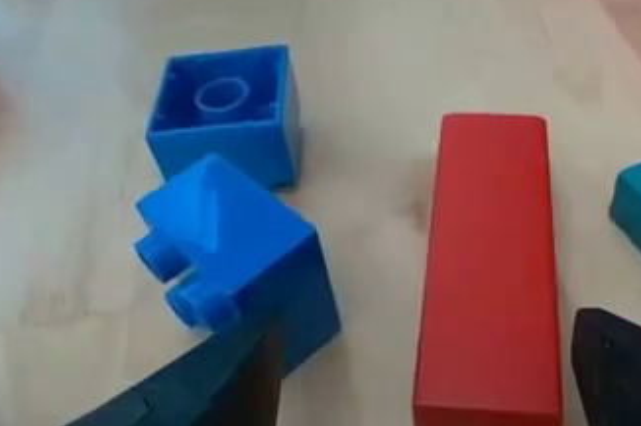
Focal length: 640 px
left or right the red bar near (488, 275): right
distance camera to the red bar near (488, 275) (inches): 5
